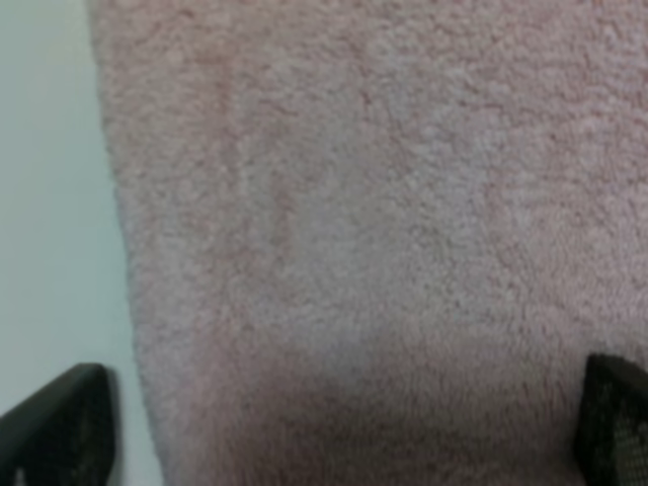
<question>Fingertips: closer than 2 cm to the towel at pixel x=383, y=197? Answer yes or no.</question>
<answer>no</answer>
